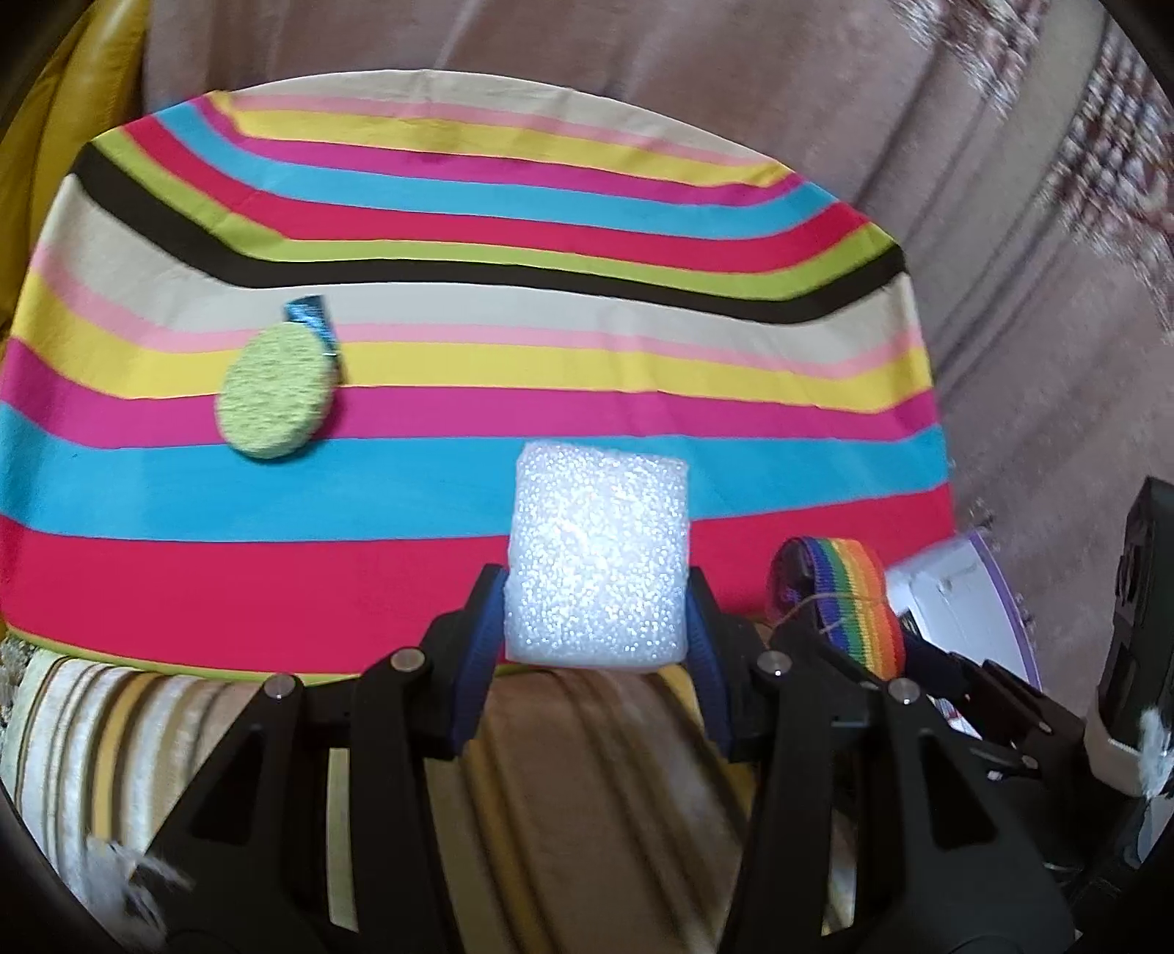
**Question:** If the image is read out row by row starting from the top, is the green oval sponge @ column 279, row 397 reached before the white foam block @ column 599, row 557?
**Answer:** yes

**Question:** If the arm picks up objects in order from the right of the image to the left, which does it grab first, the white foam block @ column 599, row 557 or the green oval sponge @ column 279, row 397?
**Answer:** the white foam block

